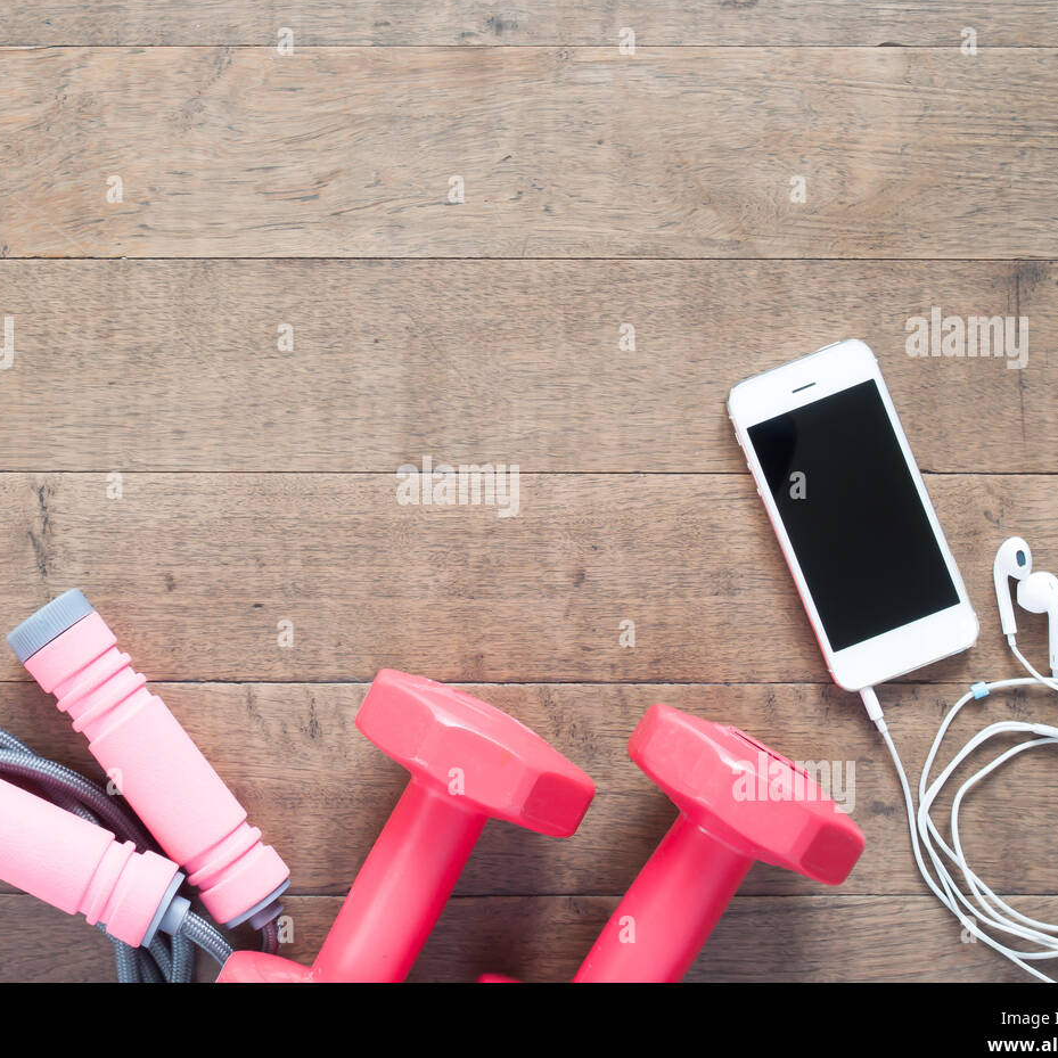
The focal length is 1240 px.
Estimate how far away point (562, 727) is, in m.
0.471
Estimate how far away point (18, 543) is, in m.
0.472
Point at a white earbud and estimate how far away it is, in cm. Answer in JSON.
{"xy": [1044, 605], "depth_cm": 46.9}
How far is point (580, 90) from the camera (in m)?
0.480
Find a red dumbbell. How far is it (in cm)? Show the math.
Location: (429, 823)
Edge pixels: (318, 978), (510, 718)
Apparent size = √((510 − 318)² + (978 − 718)²) = 323 px
Real size ≈ 10.8 cm
Depth = focal length × real size / apparent size = 1240 × 10.8 / 323 = 41.5 cm
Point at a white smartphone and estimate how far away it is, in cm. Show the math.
Location: (853, 514)
Edge pixels: (792, 363), (912, 669)
Apparent size = √((912 − 792)² + (669 − 363)²) = 329 px
Real size ≈ 12.4 cm
Depth = focal length × real size / apparent size = 1240 × 12.4 / 329 = 46.7 cm
